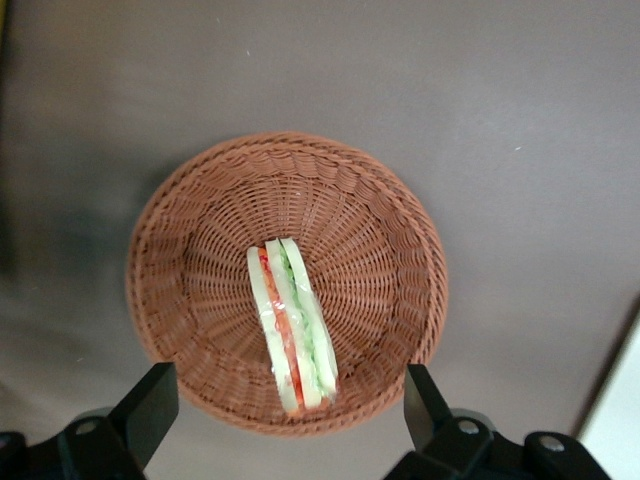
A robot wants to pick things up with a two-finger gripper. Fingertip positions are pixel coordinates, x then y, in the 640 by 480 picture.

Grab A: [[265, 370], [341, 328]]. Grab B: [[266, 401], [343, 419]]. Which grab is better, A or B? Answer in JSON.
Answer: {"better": "A", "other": "slips"}

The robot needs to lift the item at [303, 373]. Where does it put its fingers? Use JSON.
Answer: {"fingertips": [[254, 355], [345, 324]]}

